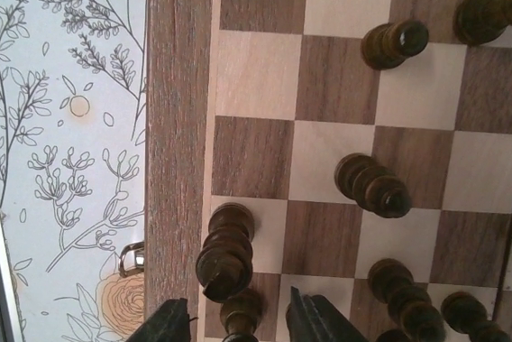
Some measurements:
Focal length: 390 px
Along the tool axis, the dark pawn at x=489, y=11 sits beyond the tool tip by 6.1 centimetres.
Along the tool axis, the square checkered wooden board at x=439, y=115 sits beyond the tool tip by 7.0 centimetres.
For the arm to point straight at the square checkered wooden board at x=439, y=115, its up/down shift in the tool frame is 3.2 centimetres up.
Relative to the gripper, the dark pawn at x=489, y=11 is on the right.
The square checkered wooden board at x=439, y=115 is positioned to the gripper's right.
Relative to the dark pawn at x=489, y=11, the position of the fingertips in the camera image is lower.
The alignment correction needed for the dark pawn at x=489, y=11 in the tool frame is 7.4 centimetres right and 6.8 centimetres up.
